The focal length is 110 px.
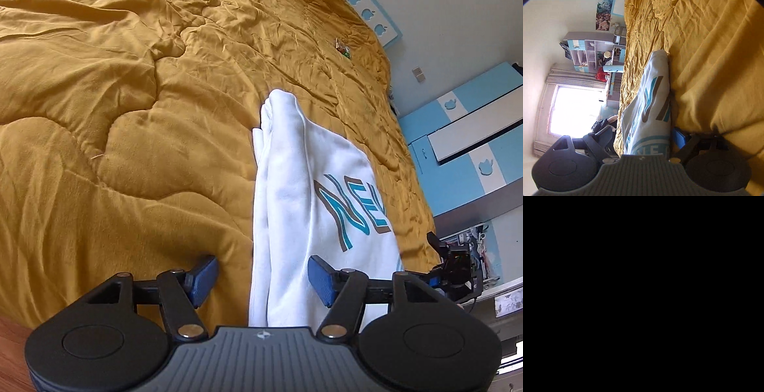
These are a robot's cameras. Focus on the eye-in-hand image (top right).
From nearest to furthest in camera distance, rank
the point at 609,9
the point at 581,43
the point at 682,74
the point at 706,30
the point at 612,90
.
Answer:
the point at 706,30 → the point at 682,74 → the point at 609,9 → the point at 581,43 → the point at 612,90

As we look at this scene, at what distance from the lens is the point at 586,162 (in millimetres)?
52

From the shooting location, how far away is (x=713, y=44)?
0.095 metres

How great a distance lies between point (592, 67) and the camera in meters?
2.809

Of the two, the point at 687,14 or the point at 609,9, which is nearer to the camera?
the point at 687,14

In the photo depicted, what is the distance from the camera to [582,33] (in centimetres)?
183.5

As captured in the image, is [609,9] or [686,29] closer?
[686,29]

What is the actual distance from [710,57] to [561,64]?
12.469ft

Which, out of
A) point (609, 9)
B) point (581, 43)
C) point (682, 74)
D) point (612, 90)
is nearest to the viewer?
point (682, 74)

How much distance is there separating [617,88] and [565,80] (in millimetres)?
1548

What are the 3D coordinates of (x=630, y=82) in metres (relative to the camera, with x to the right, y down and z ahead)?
(-0.071, -0.116, 0.687)

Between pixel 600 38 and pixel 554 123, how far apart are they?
96.25 inches

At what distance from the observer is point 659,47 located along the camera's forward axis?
29.7 cm

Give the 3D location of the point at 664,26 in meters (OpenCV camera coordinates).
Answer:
(0.066, -0.215, 0.271)

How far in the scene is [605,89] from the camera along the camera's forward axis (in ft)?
8.756

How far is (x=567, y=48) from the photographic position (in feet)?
6.789

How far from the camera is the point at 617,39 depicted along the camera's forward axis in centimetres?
171.8

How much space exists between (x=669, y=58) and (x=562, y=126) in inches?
123.76

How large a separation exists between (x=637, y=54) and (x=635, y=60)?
0.126ft

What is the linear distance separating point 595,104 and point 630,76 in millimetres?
2465

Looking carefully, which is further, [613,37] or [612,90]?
[612,90]

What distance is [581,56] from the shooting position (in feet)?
7.699

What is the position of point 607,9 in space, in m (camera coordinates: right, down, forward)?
(-0.604, -1.644, 1.463)
